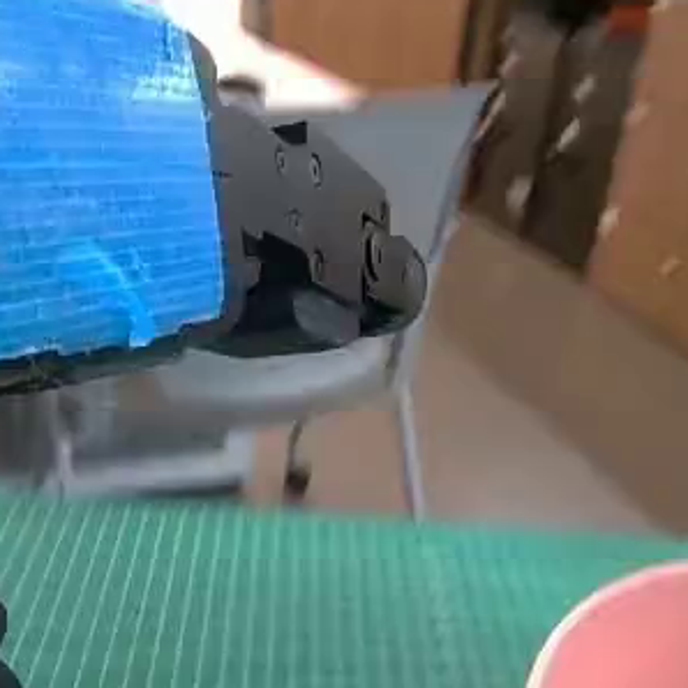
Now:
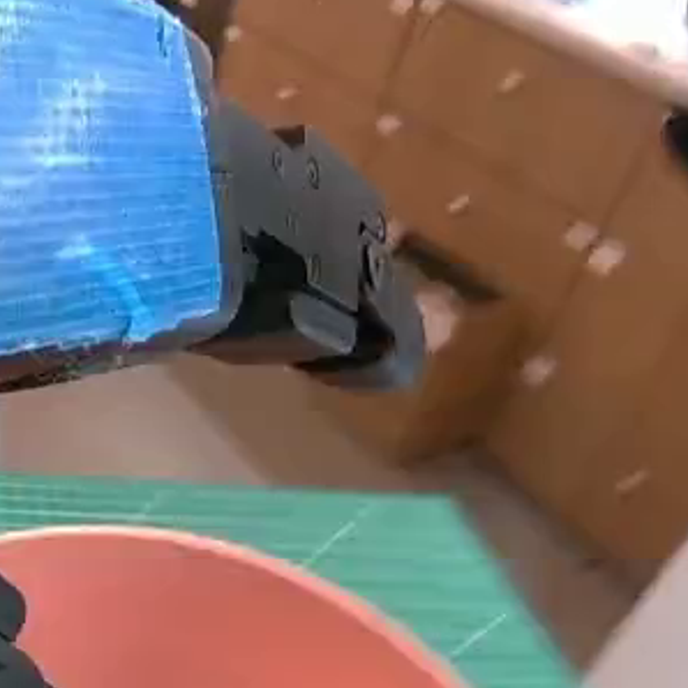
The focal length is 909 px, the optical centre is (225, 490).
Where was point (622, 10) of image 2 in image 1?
out of view
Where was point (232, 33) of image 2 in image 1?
[636, 113]
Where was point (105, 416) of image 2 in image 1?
[515, 502]
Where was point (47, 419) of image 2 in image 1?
[458, 504]
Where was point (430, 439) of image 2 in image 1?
out of view
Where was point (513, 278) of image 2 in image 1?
out of view
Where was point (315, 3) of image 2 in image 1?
out of view
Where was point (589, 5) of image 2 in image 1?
out of view
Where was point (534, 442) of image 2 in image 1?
out of view
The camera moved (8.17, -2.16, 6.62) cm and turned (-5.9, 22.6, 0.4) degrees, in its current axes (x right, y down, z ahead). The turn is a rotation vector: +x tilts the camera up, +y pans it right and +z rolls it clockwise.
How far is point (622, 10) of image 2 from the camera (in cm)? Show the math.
In image 1: out of view, so can't triangulate
Estimated depth ≈ 182.2 cm
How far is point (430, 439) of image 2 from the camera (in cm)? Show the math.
In image 1: out of view, so can't triangulate
Estimated depth ≈ 186.5 cm
